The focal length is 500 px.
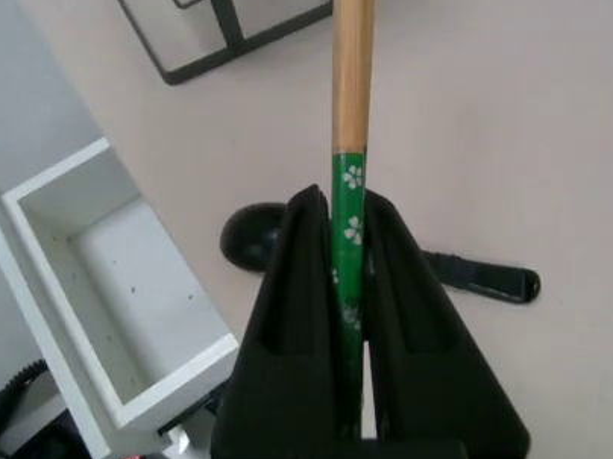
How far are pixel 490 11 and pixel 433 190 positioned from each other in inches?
5.61

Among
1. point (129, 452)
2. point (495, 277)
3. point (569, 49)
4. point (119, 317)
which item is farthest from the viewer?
point (119, 317)

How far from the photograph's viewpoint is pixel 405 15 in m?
0.323

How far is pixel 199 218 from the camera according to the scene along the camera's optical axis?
10.63 inches

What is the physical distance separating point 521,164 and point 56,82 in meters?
1.208

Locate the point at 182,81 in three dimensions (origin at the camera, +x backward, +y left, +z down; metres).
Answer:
(-0.302, 0.077, -0.092)

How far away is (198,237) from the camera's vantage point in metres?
0.267

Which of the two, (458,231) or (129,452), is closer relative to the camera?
(458,231)

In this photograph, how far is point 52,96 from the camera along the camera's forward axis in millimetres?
1167

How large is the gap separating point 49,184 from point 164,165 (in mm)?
407

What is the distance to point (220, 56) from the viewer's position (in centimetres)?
30.3

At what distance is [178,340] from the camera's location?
2.177 feet

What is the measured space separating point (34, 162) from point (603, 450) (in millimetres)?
1212

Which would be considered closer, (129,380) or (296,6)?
(296,6)

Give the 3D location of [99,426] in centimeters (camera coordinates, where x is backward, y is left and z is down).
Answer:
(-50.3, 21.1, 20.0)

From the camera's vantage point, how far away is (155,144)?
288 millimetres

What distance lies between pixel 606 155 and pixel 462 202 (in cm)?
9.3

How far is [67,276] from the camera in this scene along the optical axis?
630 millimetres

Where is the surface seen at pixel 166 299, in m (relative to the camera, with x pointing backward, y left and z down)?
(-0.680, 0.193, 0.096)

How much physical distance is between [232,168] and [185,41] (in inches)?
3.79

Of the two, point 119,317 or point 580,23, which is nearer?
point 580,23

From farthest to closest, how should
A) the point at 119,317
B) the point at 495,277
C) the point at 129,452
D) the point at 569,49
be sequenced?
the point at 119,317, the point at 129,452, the point at 569,49, the point at 495,277

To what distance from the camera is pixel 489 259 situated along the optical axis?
0.261 metres
